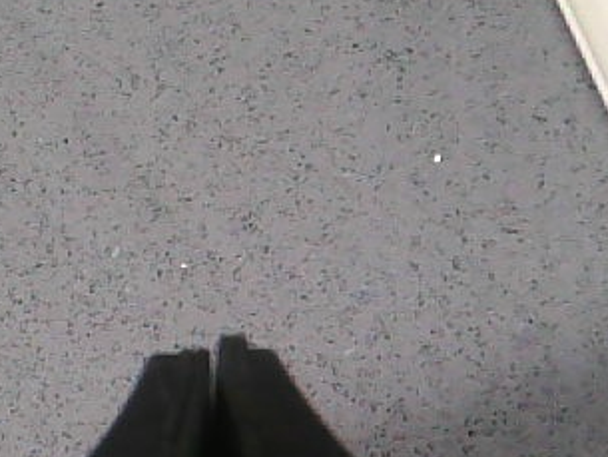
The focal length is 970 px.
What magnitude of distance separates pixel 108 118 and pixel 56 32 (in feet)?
0.217

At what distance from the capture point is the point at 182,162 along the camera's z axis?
1.433 ft

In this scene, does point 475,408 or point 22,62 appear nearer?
point 475,408

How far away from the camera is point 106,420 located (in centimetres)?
39.6

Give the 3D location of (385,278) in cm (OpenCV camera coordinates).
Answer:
(3.2, 1.9, 39.0)

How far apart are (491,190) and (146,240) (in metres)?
0.147

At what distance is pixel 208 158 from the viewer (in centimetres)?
43.5

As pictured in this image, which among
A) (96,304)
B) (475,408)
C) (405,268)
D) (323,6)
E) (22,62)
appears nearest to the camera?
(475,408)

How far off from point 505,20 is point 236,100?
0.121 metres

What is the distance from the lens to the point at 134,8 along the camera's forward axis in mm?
482

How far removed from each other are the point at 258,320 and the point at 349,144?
0.279 feet

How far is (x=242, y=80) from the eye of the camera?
447 millimetres

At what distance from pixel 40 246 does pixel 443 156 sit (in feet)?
0.602

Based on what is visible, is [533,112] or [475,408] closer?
[475,408]

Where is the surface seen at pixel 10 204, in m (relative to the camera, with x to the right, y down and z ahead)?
(-0.139, -0.011, 0.452)

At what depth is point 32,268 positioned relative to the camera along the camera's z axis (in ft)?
1.424

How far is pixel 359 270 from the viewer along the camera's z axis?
0.395 m

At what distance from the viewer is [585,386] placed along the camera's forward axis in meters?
0.356

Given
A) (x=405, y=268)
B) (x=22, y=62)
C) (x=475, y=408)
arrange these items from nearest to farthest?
(x=475, y=408), (x=405, y=268), (x=22, y=62)

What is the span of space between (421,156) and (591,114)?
67mm

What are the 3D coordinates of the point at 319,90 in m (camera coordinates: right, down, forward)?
(0.007, -0.061, 0.434)

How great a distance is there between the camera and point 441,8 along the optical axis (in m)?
0.435

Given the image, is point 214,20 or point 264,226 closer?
point 264,226
